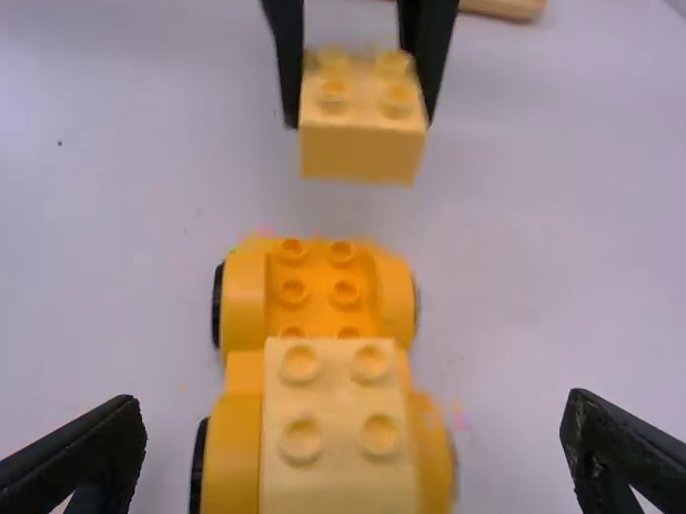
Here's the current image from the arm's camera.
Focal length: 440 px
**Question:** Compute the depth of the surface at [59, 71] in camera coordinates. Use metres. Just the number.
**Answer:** 0.23

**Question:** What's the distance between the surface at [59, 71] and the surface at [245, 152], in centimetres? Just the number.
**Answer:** 11

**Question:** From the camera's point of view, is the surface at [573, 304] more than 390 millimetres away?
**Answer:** No.

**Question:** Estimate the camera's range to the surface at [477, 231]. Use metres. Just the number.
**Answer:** 0.20

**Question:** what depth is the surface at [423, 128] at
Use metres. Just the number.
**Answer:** 0.11

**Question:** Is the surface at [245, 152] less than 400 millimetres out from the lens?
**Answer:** Yes.

